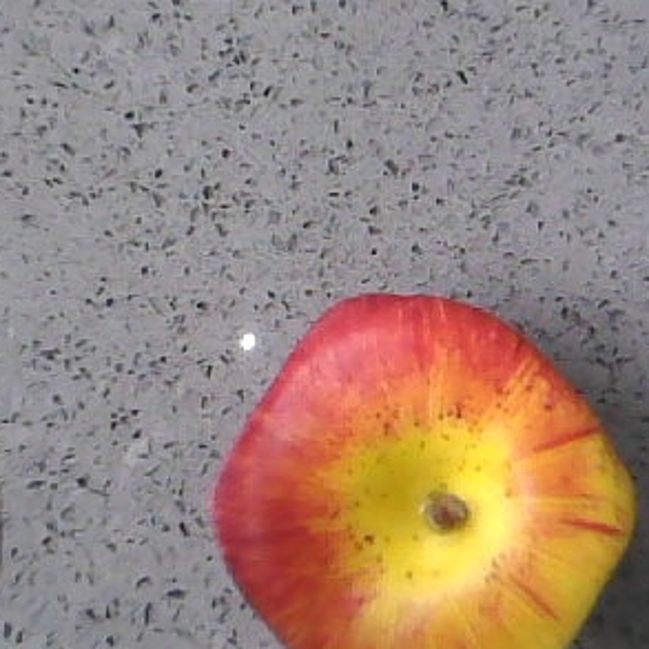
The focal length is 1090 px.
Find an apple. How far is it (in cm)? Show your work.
Location: (426, 497)
Edges: (261, 403), (586, 619)
Apparent size = sqrt((586 - 261)^2 + (619 - 403)^2) = 390 px
Physical size ≈ 6.2 cm
Distance = focal length * physical size / apparent size = 1090 * 6.2 / 390 = 17.3 cm
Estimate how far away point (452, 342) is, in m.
0.18
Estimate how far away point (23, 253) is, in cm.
24.3
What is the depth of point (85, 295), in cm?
24.3
